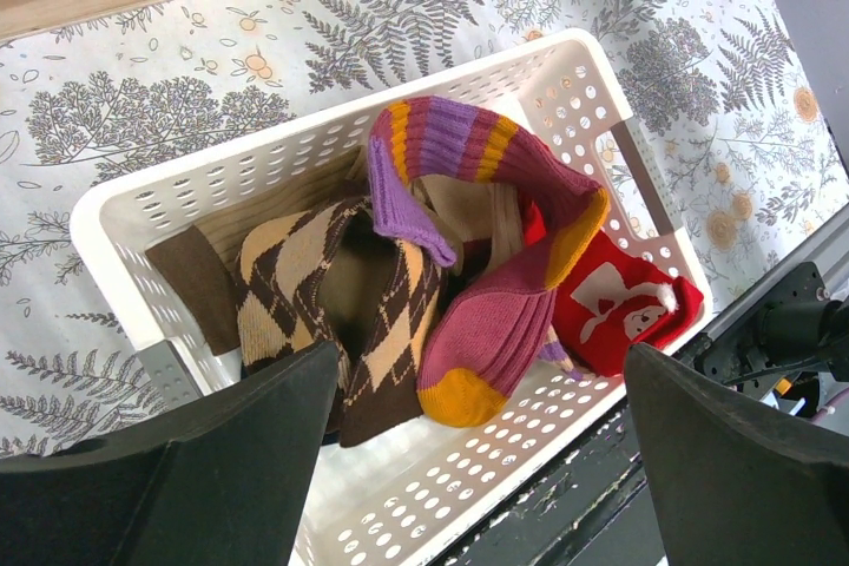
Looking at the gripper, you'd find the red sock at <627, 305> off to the right in this shot.
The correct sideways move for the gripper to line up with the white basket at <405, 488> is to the left.
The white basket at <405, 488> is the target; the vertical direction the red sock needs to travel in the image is down.
